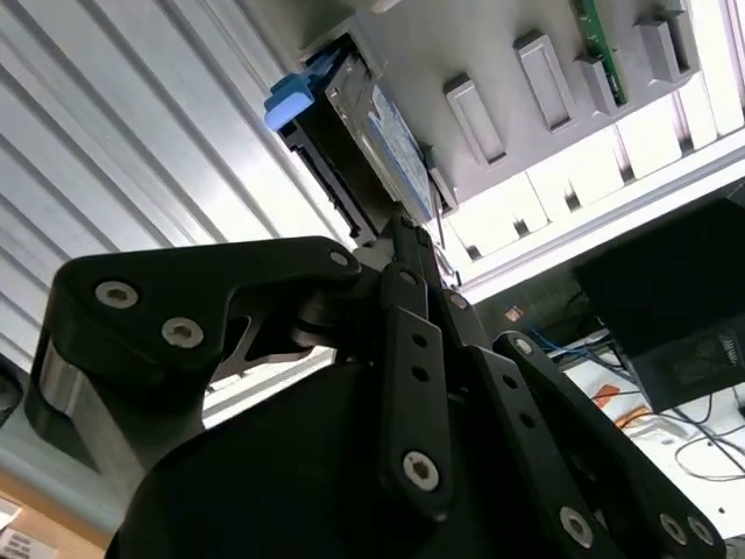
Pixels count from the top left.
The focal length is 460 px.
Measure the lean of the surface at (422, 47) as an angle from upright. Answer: 89°
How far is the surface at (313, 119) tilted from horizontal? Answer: 5°
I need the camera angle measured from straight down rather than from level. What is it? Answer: 32°
